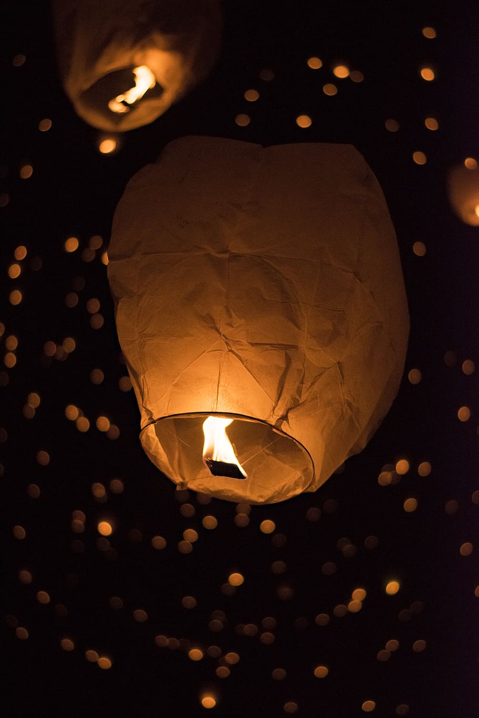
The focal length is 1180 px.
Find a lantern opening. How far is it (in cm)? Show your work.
Location: (248, 463)
Edges: (141, 438), (312, 474)
Span in pixels = √((312 - 141)² + (474 - 438)²) = 175 px
True span ≈ 36.5 cm
Depth = focal length · true span / span in pixels = 1180 · 36.5 / 175 = 246.1 cm
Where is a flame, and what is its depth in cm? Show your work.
Location: (219, 442)
Edges: (208, 416), (245, 477)
Span in pixels = √((245 - 208)² + (477 - 416)²) = 71 px
True span ≈ 13.6 cm
Depth = focal length · true span / span in pixels = 1180 · 13.6 / 71 = 226.0 cm
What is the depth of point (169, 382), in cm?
223.7
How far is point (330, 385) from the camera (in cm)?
227.2
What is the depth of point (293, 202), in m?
2.322
